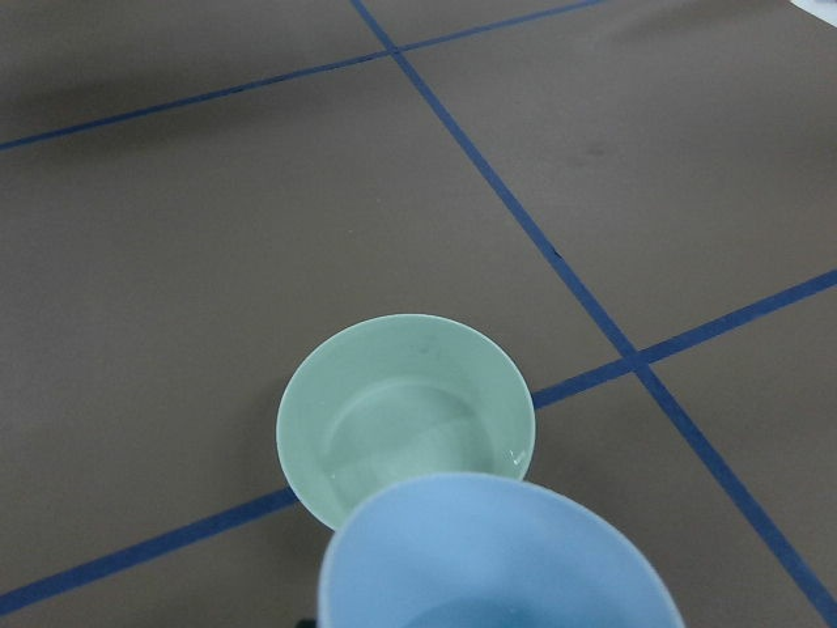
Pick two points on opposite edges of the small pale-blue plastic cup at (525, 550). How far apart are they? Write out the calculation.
Real size ≈ 8.4 cm
Opposite edges: (327, 550), (637, 550)
Apparent size = 637 - 327 = 310 px
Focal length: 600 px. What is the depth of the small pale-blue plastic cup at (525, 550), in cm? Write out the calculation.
Distance = focal length * real size / apparent size = 600 * 8.4 / 310 = 16.3 cm
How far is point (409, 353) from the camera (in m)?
0.321
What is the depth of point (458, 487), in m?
0.174
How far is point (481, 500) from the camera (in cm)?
17.6
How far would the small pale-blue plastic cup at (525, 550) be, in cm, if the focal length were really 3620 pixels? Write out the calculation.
Distance = focal length * real size / apparent size = 3620 * 8.4 / 310 = 98.1 cm
